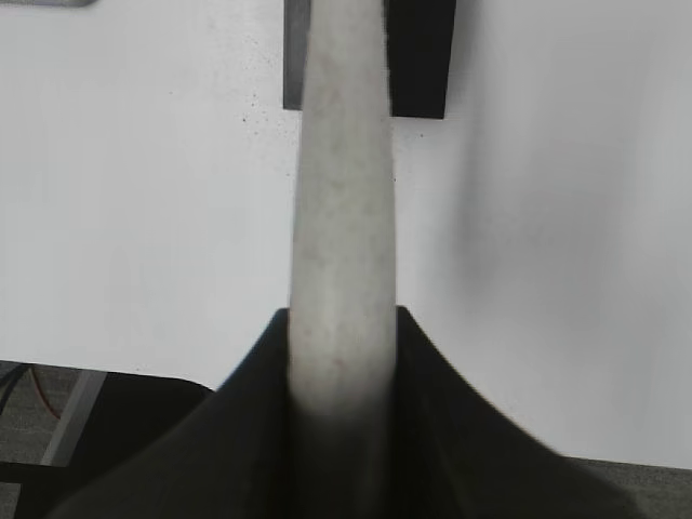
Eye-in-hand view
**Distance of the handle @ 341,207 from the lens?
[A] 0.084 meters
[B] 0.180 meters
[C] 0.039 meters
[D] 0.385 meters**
[A]

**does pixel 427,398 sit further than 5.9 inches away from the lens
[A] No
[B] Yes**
[A]

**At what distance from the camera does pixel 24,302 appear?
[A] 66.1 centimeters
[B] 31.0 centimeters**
[B]

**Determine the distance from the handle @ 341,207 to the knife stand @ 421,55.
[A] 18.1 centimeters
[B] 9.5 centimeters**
[A]

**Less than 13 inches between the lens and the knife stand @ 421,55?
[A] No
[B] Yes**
[B]

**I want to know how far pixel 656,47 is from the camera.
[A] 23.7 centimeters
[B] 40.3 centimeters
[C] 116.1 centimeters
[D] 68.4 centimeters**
[A]

